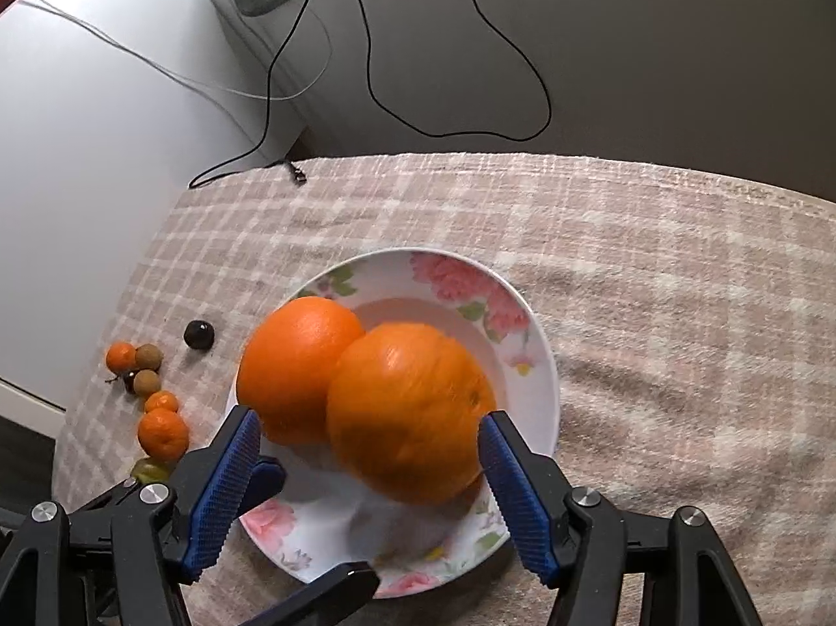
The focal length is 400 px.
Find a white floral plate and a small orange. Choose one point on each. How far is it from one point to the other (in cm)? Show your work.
White floral plate: pixel (327, 519), depth ≈ 18.2 cm
Small orange: pixel (291, 355), depth ≈ 17.4 cm
Gap across the image ≈ 8.6 cm
Depth gap = 18.2 − 17.4 = 0.8 cm
Straight-line distance = √(gap across the image² + depth gap²) = √(8.6² + 0.8²) = 8.6 cm
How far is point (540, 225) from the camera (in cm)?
22.3
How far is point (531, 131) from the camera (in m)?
0.50
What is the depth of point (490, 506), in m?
0.14
